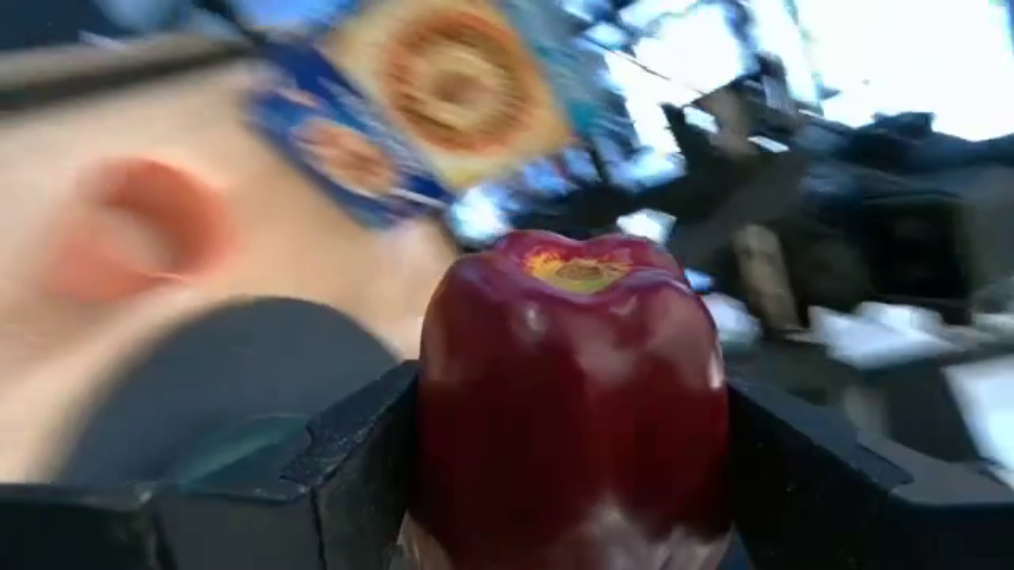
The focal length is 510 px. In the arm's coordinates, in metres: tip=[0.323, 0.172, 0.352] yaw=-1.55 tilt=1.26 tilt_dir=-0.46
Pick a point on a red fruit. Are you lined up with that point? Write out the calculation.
Red fruit: pixel (574, 402)
Going straight down, the gripper lands: left of the picture
Gap right in the picture: about -0.023 m (as if seen from straight overhead; perspective puts the point's pixel right of the landing spot)
Gap up in the picture: about -0.019 m
Picture right, in the arm's axes = (cos(yaw), sin(yaw)) = (cos(-1.55), sin(-1.55)) = (0.021, -1.000)
Picture up, in the arm's axes = (-sin(yaw), cos(yaw)) = (1.000, 0.021)
Move = gap right * picture right + gap up * picture up = -0.023 * (0.021, -1.000) + (-0.019) * (1.000, 0.021) = (-0.019, 0.023) m
New position = tip + move = (0.323, 0.172) + (-0.019, 0.023) = (0.304, 0.195) m
Distance to move = sqrt((-0.019)^2 + 0.023^2) = 0.030 m
Lined up (within 0.02 m)? 0.030 >= 0.02, so no
